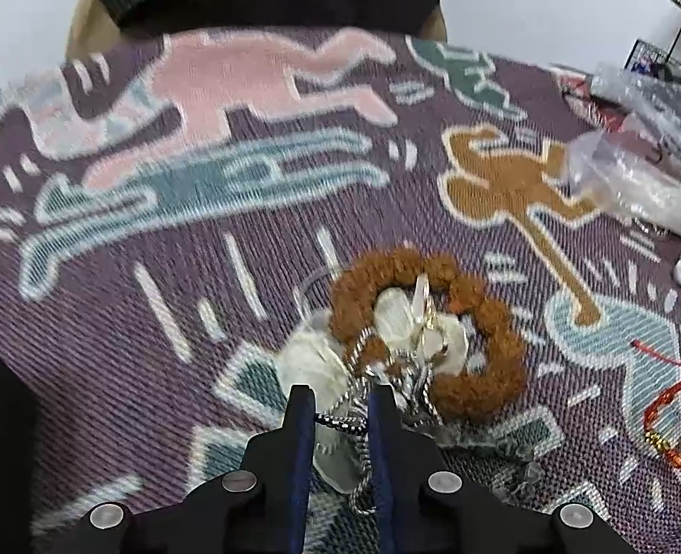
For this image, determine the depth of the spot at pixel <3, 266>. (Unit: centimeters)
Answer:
Its depth is about 18.4 cm.
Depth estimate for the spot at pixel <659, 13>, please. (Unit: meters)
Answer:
Its depth is about 0.550 m.
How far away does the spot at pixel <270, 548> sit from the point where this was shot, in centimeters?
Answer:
It's about 6.3 cm away.
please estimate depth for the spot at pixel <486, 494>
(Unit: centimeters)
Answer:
Its depth is about 7.3 cm.
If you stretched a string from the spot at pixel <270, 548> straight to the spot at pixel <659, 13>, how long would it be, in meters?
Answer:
Estimated: 0.972 m.
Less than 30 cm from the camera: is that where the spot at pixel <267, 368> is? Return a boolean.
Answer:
true
